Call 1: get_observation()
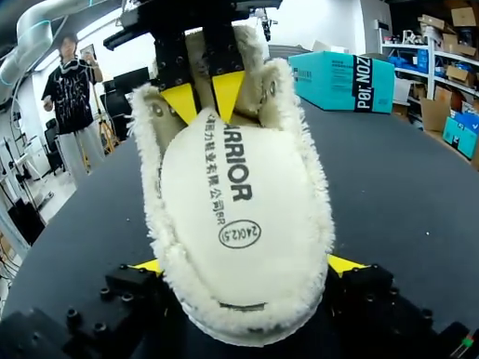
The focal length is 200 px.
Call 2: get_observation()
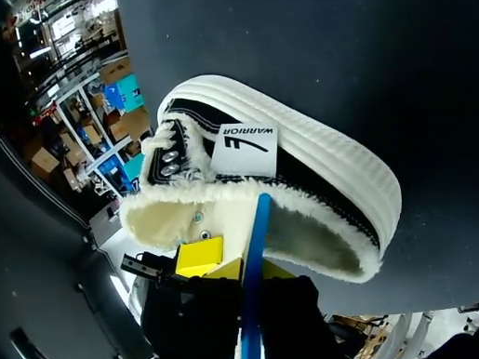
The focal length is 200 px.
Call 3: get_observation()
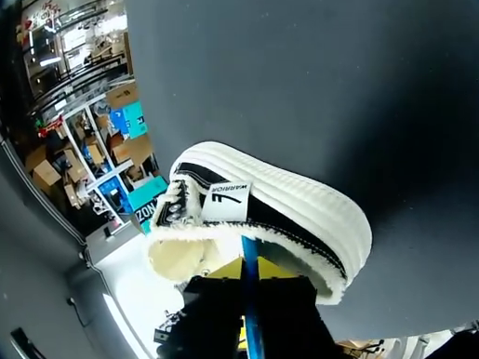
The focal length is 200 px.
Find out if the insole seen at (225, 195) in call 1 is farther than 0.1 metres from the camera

No.

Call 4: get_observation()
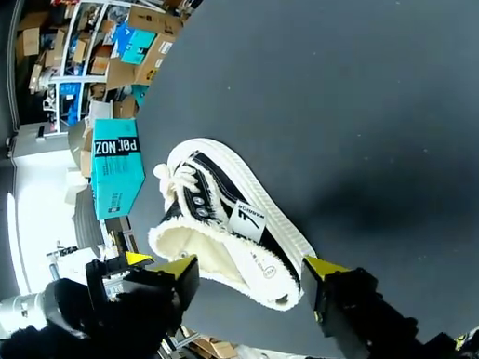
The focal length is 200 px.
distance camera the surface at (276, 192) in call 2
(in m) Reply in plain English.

The camera is 0.098 metres from the surface at (276, 192) in call 2.

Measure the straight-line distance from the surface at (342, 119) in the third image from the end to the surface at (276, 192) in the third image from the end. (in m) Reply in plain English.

That's roughly 0.059 metres.

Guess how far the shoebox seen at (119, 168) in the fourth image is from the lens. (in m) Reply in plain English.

The depth is 0.465 metres.

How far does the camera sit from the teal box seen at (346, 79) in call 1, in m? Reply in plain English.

About 0.360 metres.

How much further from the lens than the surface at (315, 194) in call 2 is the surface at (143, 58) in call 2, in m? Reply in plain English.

Around 0.193 metres deeper.

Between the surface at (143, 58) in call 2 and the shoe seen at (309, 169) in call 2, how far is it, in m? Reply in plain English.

~0.362 metres

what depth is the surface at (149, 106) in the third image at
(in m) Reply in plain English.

Maybe 0.383 metres.

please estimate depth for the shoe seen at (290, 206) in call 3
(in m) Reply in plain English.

That's 0.120 metres.

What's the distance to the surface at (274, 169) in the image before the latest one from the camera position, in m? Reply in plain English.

Roughly 0.153 metres from the viewpoint.

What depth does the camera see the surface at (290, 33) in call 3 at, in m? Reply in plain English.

It's 0.085 metres away.

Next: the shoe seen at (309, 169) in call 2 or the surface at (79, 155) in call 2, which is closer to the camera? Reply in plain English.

the shoe seen at (309, 169) in call 2

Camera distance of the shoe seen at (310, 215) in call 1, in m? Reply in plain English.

Its depth is about 0.074 metres.

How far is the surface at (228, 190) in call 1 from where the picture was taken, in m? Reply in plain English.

It's about 0.082 metres away.

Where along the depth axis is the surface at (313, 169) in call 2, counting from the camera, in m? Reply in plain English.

The surface at (313, 169) in call 2 sits about 0.097 metres away.

